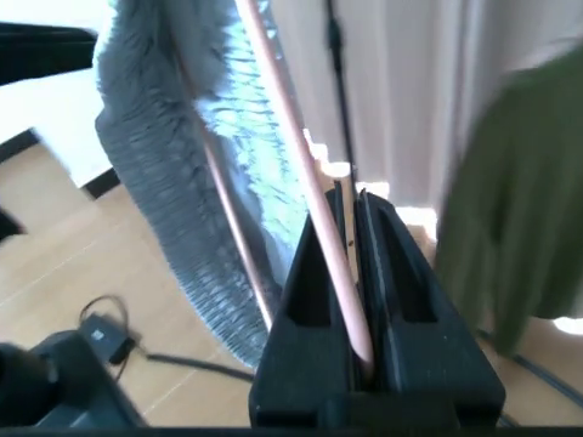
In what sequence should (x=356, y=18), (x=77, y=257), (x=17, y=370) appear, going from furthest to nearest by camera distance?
1. (x=77, y=257)
2. (x=356, y=18)
3. (x=17, y=370)

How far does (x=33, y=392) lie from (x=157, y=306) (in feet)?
3.363

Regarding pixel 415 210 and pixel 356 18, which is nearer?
pixel 356 18

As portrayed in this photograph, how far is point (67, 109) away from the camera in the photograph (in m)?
1.786

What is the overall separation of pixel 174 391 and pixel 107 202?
1.047 meters

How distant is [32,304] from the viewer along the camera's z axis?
1644 millimetres

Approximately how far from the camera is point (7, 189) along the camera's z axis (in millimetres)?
2220

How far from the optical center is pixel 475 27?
1.955 ft

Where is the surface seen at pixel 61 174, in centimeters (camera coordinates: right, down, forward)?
(-120.9, -23.4, 216.8)

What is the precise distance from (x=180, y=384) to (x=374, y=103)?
3.247 ft

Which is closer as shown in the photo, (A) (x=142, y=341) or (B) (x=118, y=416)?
(B) (x=118, y=416)

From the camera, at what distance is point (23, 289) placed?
1.715 m

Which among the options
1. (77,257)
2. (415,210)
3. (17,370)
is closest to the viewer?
(17,370)

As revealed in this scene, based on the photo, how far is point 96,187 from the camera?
1.987 metres

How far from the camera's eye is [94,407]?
1.509 ft

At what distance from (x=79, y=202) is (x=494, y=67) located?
1918 millimetres

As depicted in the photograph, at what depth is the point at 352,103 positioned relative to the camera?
927 mm

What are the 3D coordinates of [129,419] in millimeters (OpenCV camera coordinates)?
(-178, 221, 447)

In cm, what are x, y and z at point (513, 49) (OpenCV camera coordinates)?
(34.8, -26.7, 59.3)

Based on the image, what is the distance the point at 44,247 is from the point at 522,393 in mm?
1928

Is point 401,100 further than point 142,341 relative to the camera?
No

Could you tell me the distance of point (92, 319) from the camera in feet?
4.662

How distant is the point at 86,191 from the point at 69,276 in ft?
1.658
